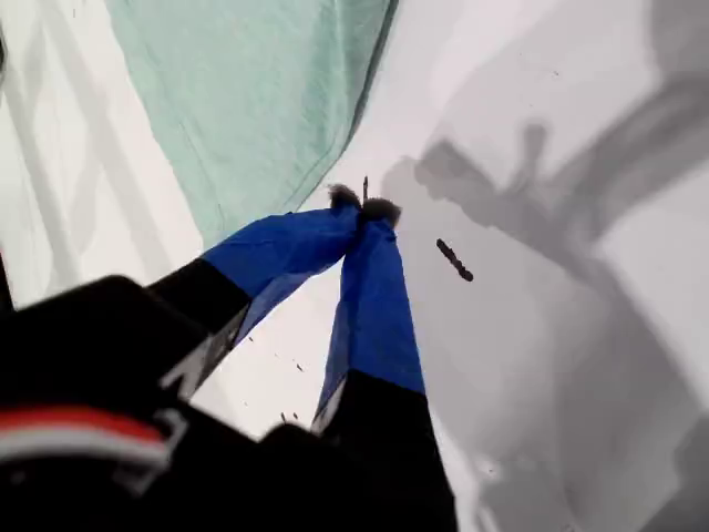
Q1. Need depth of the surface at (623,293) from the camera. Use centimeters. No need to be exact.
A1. about 15 cm

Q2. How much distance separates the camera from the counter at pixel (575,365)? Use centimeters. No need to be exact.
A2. about 17 cm

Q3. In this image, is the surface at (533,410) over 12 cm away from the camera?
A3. yes

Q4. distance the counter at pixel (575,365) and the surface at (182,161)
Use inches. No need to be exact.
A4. about 9 in

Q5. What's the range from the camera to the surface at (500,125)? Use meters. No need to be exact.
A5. about 0.17 m

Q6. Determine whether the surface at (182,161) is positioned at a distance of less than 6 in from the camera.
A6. no

